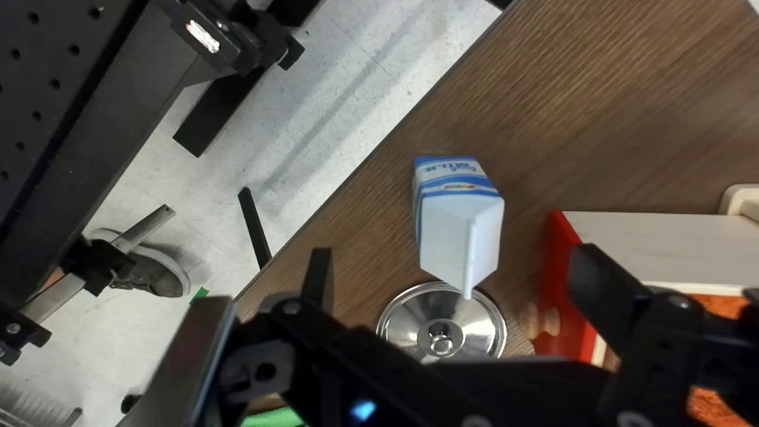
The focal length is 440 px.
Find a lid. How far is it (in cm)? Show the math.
Position in the image: (439, 325)
Edge pixels: (377, 326), (502, 316)
Apparent span = sqrt((502 - 377)**2 + (326 - 316)**2) = 125 px
Physical span ~ 9.4 cm
Depth = focal length * physical span / apparent span = 440 * 9.4 / 125 = 33.1 cm
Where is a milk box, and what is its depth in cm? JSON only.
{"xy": [457, 197], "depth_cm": 21.3}
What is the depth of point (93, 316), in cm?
121.9
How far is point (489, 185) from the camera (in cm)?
22.9
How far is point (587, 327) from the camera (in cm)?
21.6
